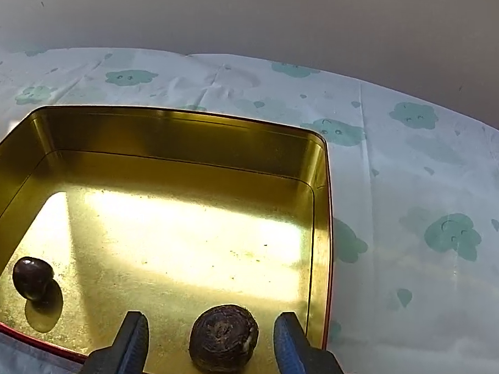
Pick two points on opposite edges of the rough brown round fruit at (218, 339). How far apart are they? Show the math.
True size ≈ 3.2 cm
Opposite edges: (190, 335), (255, 346)
Apparent size = √((255 - 190)² + (346 - 335)²) = 66 px
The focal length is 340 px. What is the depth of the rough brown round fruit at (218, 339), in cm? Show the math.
Depth = focal length · true size / apparent size = 340 · 3.2 / 66 = 16.5 cm
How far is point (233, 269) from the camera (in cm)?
20.9
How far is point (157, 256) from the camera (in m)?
0.215
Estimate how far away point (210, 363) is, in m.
0.158
